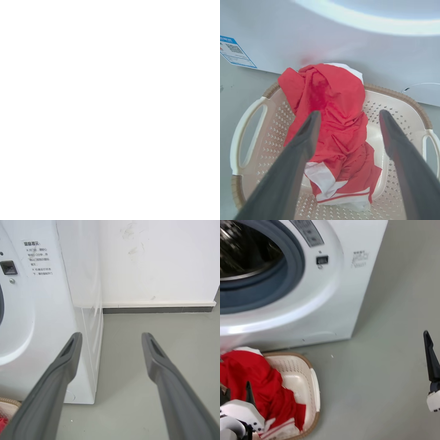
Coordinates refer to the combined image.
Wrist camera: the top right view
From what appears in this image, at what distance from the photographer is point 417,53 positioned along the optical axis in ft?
0.742

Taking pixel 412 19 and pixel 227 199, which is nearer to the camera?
pixel 412 19

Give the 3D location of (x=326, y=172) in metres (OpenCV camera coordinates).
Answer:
(-0.005, 0.107, 0.265)

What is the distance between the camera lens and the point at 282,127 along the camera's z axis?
32.7cm

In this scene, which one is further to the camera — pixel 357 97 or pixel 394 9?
pixel 357 97

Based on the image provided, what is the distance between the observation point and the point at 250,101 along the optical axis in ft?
1.337

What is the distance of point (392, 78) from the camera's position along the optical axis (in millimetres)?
313

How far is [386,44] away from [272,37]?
0.660 feet

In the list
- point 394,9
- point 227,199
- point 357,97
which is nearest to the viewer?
point 394,9

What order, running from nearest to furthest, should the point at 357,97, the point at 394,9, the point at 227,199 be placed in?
the point at 394,9, the point at 357,97, the point at 227,199

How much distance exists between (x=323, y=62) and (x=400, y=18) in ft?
0.551

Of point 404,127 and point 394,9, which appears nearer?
point 394,9

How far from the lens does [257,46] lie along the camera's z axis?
32.4cm

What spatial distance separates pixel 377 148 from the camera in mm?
385

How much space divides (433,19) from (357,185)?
0.996 feet

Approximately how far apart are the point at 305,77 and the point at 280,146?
15.7 cm

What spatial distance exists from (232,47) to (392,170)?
450mm

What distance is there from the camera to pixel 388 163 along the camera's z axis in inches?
13.99

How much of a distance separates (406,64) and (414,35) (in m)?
0.065

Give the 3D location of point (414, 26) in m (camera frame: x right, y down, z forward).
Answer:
(0.120, -0.120, 0.196)

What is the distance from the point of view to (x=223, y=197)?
346 mm

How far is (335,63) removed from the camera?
0.965ft

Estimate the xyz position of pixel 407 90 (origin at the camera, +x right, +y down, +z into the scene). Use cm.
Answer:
(18.8, -4.7, 34.3)
